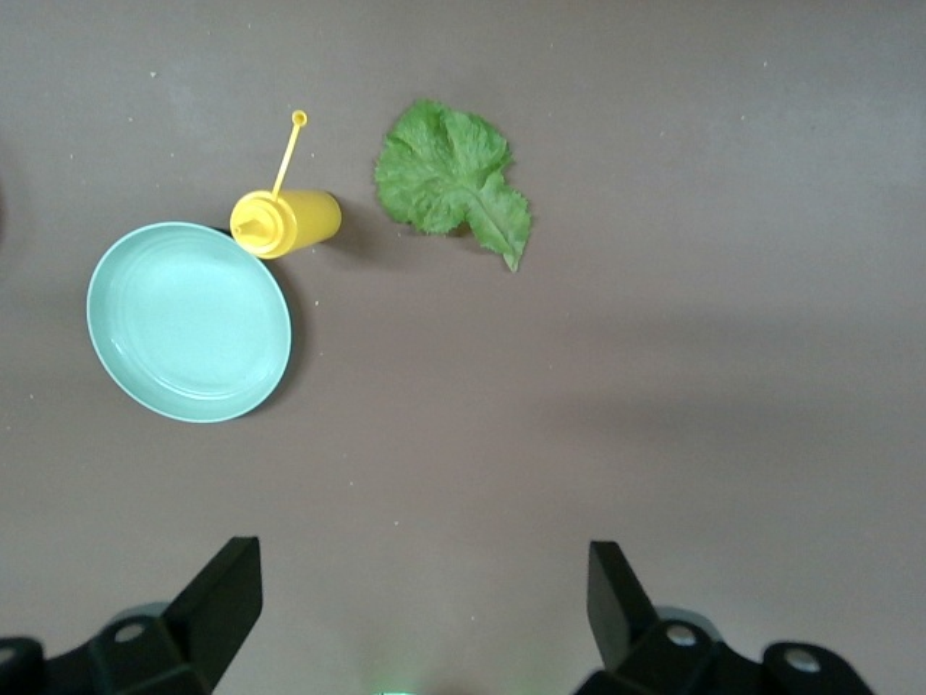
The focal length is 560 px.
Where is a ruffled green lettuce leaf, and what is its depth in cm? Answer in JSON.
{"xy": [449, 174], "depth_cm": 51.0}
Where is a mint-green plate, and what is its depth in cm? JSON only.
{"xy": [188, 322], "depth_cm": 55.5}
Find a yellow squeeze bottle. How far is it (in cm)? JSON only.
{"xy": [285, 220], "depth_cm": 39.6}
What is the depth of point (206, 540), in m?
0.633
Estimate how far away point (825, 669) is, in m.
0.092
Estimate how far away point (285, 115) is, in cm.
50.8
